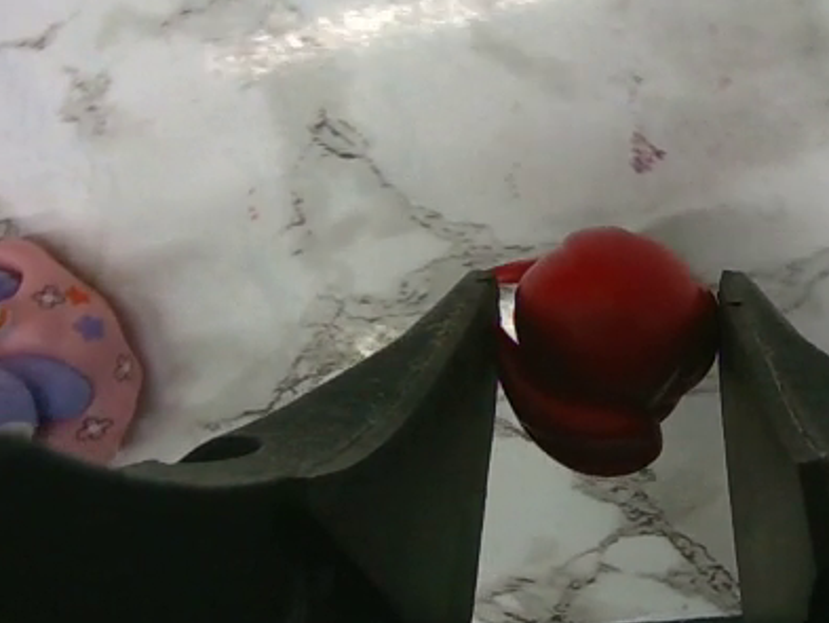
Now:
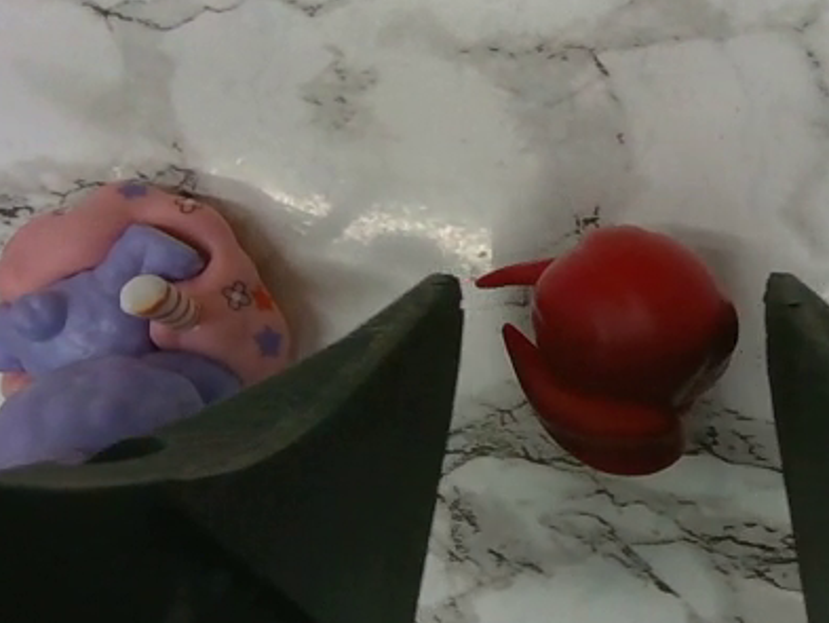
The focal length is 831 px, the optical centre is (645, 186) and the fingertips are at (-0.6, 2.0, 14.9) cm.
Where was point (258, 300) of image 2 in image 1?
[72, 297]
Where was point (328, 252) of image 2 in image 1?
[139, 243]
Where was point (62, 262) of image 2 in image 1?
out of view
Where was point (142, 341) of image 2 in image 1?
out of view
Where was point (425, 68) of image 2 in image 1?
[142, 52]
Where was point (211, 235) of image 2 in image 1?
[19, 257]
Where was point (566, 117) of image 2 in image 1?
[265, 42]
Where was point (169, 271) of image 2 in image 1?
out of view
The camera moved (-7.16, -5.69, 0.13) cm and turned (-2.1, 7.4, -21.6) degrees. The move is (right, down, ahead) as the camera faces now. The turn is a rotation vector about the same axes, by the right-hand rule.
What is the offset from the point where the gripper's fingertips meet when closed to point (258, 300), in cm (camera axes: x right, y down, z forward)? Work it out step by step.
Same point in image 1: (72, 297)
Lens distortion: small
With the camera's turn undone = (72, 297) rotated by (2.1, -7.4, 21.6) degrees = (-96, 14)
Disparity in x = -96 - 258 = -354 px
Pixels from centre = -96 - 645 = -741 px
Depth = (focal length × move right - pixels from centre × move ahead) / disparity = (831 × (-7.16) - (-741) × 0.13) / (-354) = (-5949.96 - (-96.33)) / (-354) = -5853.63 / (-354) = 16.5 cm
Right of the camera = (x - centre x) × depth / focal length = (258 - 645) × 16.5 / 831 = -7.7 cm
Down from the camera = (y - centre y) × depth / focal length = (300 - 186) × 16.5 / 831 = 2.3 cm
From the fingertips = (right, down, depth) - fingertips = (-7.7, 2.3, 16.5) - (-0.6, 2.0, 14.9) = (-7.1, 0.3, 1.6) cm
If I closed now, would that point be between the fingertips? no
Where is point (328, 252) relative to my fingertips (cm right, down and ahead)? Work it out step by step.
Same point in image 1: (139, 243)
Lens distortion: small
With the camera's turn undone = (139, 243) rotated by (2.1, -7.4, 21.6) degrees = (2, -13)
Disparity in x = 2 - 328 = -326 px
Pixels from centre = 2 - 645 = -643 px
Depth = (focal length × move right - pixels from centre × move ahead) / disparity = (831 × (-7.16) - (-643) × 0.13) / (-326) = (-5949.96 - (-83.59)) / (-326) = -5866.37 / (-326) = 18.0 cm
Right of the camera = (x - centre x) × depth / focal length = (328 - 645) × 18.0 / 831 = -6.9 cm
Down from the camera = (y - centre y) × depth / focal length = (252 - 186) × 18.0 / 831 = 1.4 cm
From the fingertips = (right, down, depth) - fingertips = (-6.9, 1.4, 18.0) - (-0.6, 2.0, 14.9) = (-6.3, -0.6, 3.1) cm
If I closed now, would that point be between the fingertips? no
